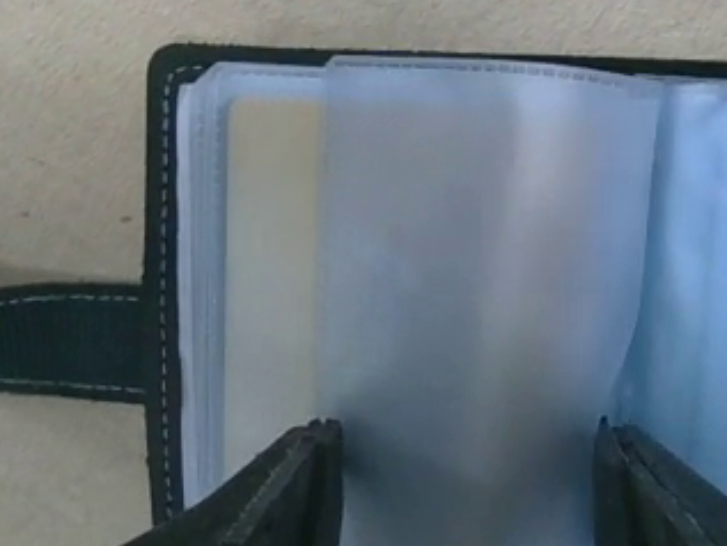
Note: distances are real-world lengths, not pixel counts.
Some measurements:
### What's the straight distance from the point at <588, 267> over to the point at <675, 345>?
21mm.

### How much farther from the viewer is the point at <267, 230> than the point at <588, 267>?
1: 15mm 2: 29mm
2

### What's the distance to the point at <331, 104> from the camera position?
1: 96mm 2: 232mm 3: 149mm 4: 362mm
3

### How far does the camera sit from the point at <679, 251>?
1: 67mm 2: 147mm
2

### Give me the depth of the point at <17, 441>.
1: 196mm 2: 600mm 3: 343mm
1

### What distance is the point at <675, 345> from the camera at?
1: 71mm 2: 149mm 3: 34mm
2

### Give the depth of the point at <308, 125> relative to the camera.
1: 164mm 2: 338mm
1

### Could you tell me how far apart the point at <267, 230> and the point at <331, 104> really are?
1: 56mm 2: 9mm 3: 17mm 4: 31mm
4

